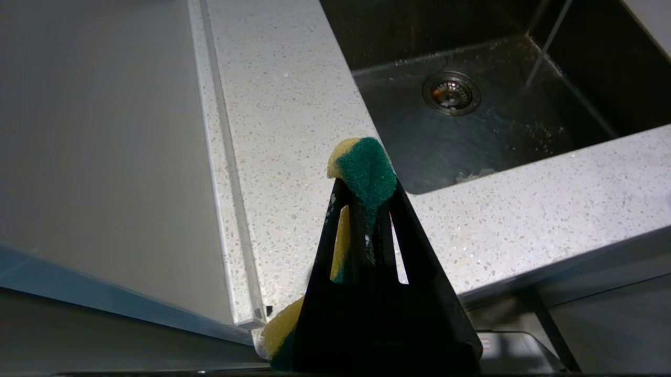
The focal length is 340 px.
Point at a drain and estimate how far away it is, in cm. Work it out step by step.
Location: (451, 92)
Edge pixels: (422, 93), (479, 93)
Size in the image = 479 − 422 = 57 px
Actual size ≈ 12.0 cm
Distance = focal length × actual size / size in the image = 340 × 12.0 / 57 = 71.6 cm
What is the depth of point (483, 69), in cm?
73.5
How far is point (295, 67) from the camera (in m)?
0.428
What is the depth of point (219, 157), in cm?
31.8
